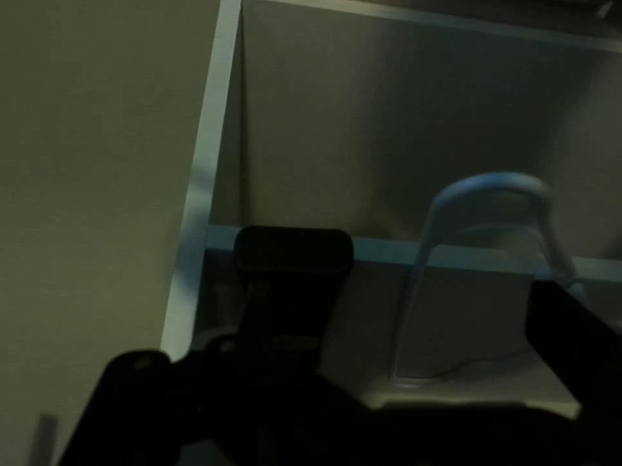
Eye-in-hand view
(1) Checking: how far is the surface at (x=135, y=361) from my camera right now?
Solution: I'd estimate 4.1 in.
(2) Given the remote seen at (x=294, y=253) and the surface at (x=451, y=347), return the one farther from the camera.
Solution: The more distant is the surface at (x=451, y=347).
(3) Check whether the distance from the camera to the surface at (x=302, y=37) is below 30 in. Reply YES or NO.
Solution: YES
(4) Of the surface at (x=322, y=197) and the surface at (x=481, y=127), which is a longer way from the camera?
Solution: My answer is the surface at (x=322, y=197).
